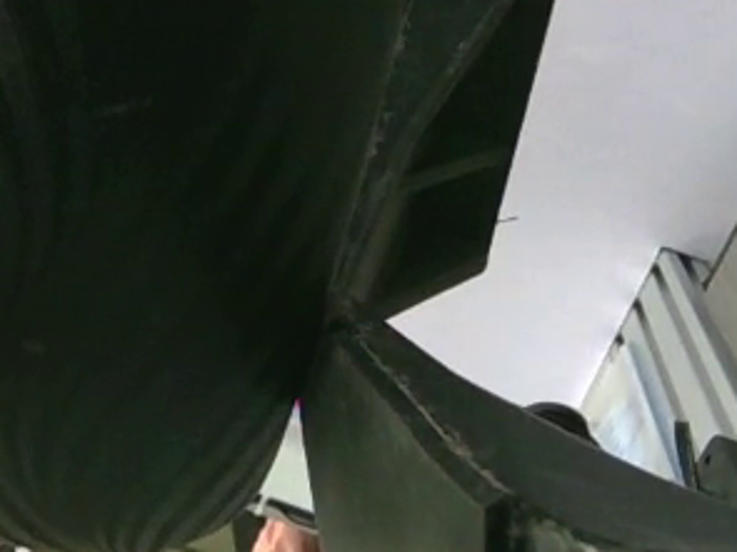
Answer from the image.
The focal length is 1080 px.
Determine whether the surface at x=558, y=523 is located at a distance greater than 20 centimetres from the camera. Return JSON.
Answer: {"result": false}
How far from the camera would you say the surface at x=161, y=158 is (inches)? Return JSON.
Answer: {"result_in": 4.3}
